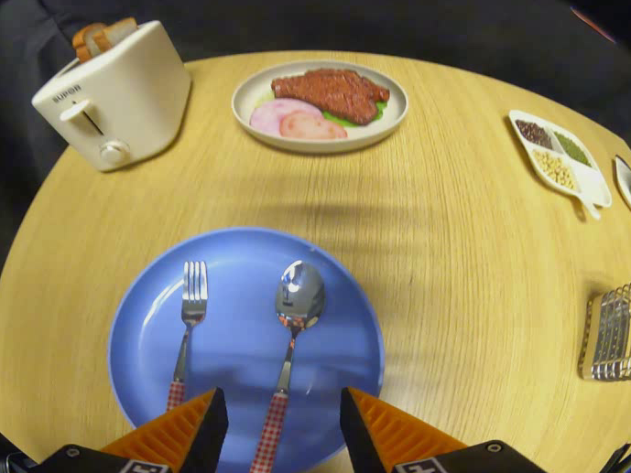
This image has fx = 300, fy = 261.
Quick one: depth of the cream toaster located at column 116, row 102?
approx. 22.4 centimetres
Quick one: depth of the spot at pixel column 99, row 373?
approx. 20.0 centimetres
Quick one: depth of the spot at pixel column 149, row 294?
approx. 21.5 centimetres
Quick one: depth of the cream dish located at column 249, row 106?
approx. 33.6 centimetres
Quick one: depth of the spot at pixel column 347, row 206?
approx. 27.5 centimetres
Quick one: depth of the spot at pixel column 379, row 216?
approx. 26.9 centimetres
